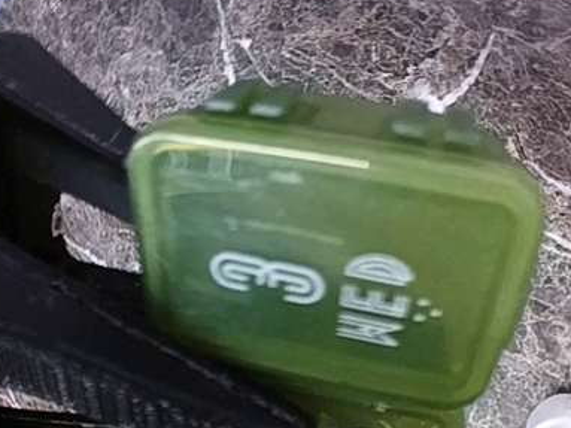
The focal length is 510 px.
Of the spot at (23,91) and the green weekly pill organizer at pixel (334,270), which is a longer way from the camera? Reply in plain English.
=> When the spot at (23,91) and the green weekly pill organizer at pixel (334,270) are compared by camera distance, the farther is the spot at (23,91).
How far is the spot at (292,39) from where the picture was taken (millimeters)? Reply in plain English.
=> The spot at (292,39) has a depth from the camera of 274 mm.
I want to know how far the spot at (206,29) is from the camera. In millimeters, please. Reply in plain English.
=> From where the picture was taken, the spot at (206,29) is about 306 mm away.
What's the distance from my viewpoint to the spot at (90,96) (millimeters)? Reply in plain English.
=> The spot at (90,96) sits 85 mm from the camera.
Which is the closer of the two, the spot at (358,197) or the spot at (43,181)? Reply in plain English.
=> For the spot at (358,197) versus the spot at (43,181), closer to the camera is the spot at (358,197).
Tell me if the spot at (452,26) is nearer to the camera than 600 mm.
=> yes
